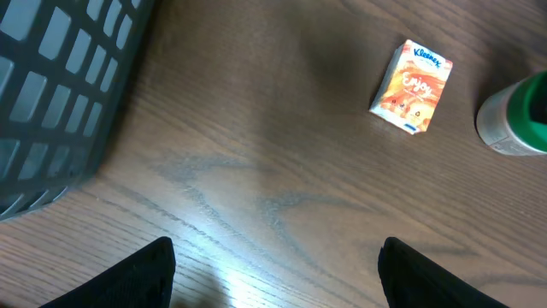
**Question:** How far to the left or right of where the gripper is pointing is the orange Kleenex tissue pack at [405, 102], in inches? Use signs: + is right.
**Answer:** +4.6

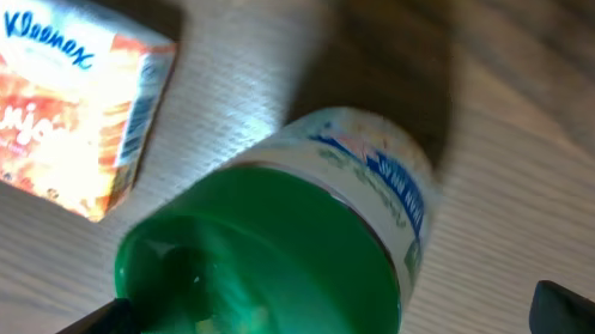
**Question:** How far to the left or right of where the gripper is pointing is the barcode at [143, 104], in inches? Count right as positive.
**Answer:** -2.6

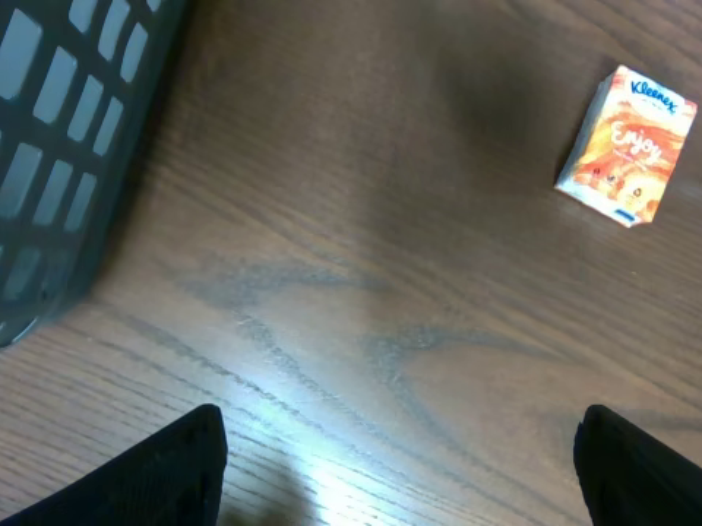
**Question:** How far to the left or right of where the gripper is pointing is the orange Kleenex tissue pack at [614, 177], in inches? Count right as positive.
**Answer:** +4.5

